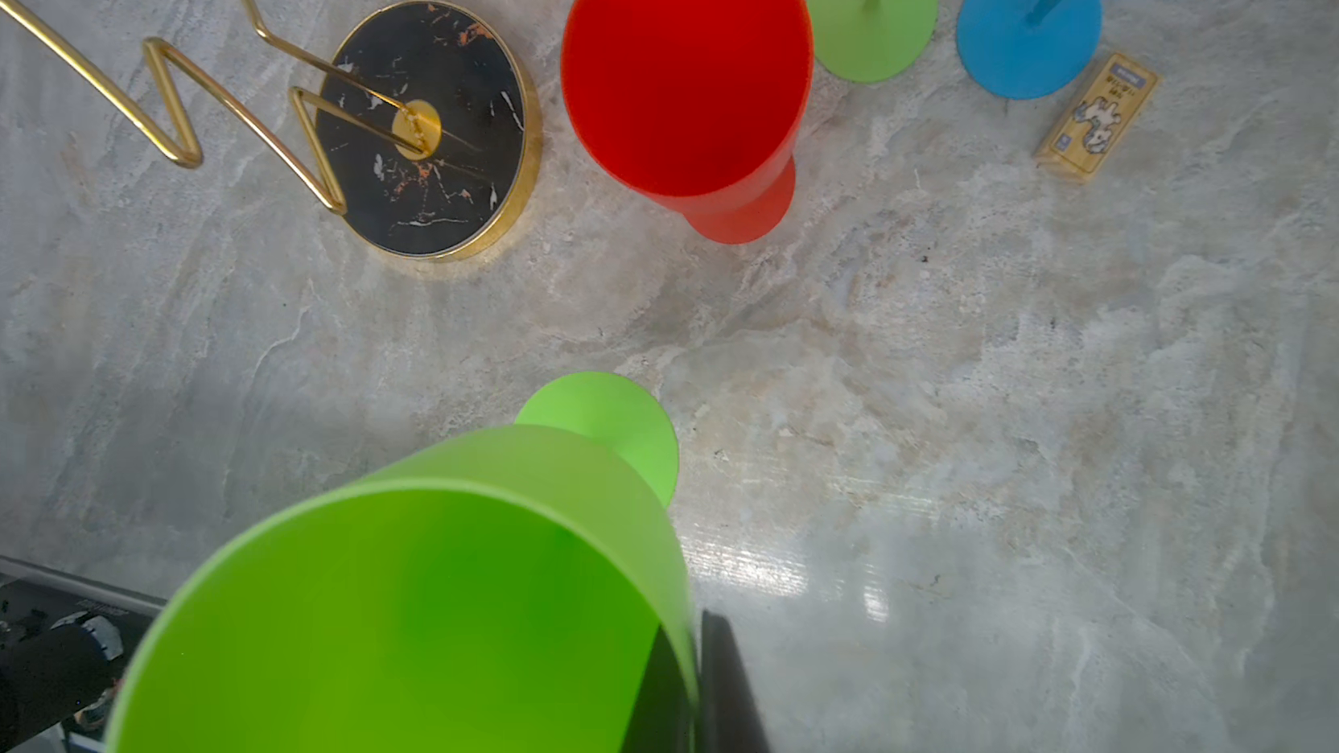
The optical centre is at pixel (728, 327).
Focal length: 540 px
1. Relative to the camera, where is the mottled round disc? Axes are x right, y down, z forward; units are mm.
(-165, -80, 350)
